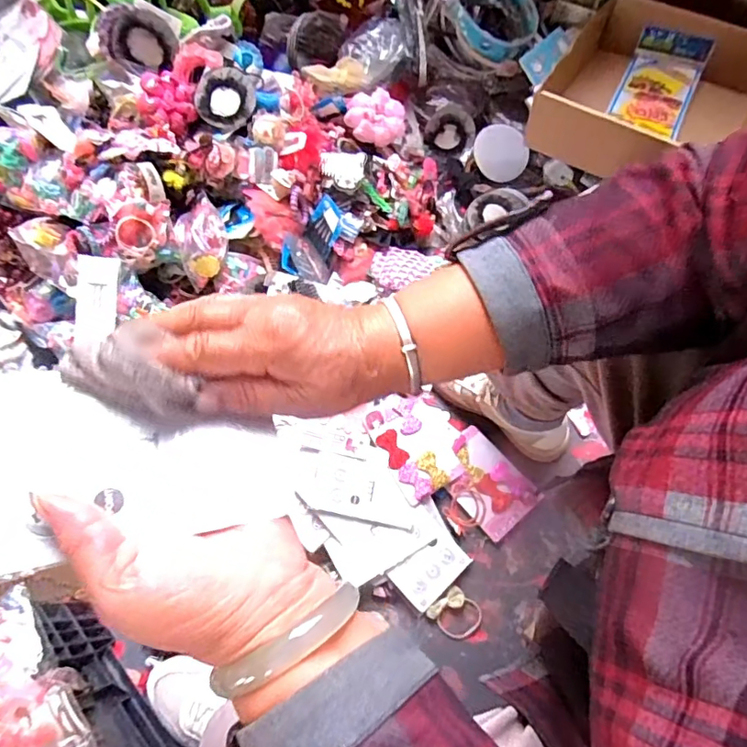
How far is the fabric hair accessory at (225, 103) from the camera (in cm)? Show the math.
Edge pixels: (225, 66), (225, 132)
Actual size ≈ 10.4 cm
Size in pixels = 132 - 66 = 66 px
Focal length ≈ 530 px
Depth = focal length × actual size / size in pixels = 530 × 10.4 / 66 = 83.5 cm
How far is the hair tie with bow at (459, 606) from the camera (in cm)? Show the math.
Edge pixels: (439, 599), (474, 633)
Actual size ≈ 6.5 cm
Size in pixels = √((474 - 439)² + (633 - 599)²) = 49 px
Depth = focal length × actual size / size in pixels = 530 × 6.5 / 49 = 70.3 cm
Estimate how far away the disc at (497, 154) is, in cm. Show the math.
Edge pixels: (500, 123), (500, 184)
Actual size ≈ 9.9 cm
Size in pixels = 184 - 123 = 61 px
Depth = focal length × actual size / size in pixels = 530 × 9.9 / 61 = 86.0 cm
